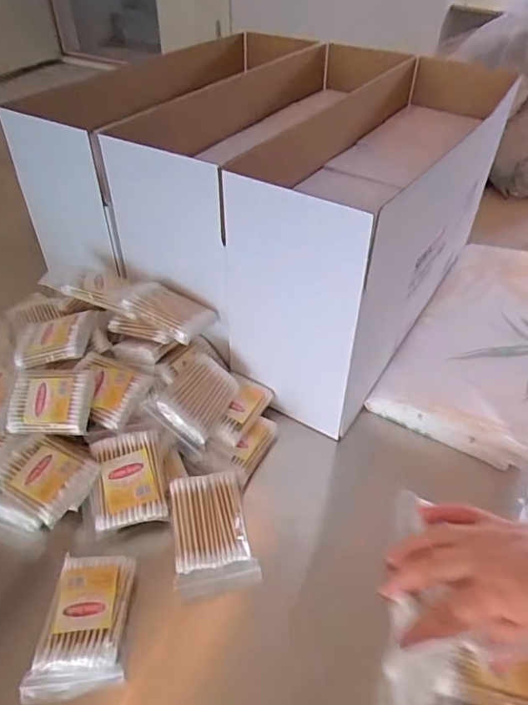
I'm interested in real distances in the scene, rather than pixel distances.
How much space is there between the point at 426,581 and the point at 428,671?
0.183 feet

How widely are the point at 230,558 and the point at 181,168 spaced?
1.006 ft

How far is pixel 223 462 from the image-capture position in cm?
44.6

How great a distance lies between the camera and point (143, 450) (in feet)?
1.368

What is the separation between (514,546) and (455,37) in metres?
2.152

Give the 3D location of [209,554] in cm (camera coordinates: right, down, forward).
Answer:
(-4.2, 15.5, 38.9)

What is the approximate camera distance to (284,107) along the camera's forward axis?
654mm

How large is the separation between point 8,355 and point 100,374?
0.409 feet

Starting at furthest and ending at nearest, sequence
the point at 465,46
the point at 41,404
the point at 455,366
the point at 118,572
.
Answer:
the point at 465,46, the point at 455,366, the point at 41,404, the point at 118,572

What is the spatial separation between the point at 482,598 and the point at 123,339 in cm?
36.9

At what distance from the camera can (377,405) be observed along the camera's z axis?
507mm

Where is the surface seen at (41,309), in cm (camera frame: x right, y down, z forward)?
(-24.7, -4.8, 55.2)

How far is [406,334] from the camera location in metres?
0.575

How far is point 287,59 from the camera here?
0.614 metres

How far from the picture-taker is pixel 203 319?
0.462m

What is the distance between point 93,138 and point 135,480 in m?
0.291

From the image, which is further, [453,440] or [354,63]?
[354,63]

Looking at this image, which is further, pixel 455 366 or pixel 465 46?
pixel 465 46

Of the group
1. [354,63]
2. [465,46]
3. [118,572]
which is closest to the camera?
[118,572]

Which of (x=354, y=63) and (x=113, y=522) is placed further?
(x=354, y=63)

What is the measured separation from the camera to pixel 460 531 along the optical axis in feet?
1.204

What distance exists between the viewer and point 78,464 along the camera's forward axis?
40.1cm

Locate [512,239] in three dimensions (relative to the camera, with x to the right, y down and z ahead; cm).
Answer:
(81.6, -37.0, 163.9)
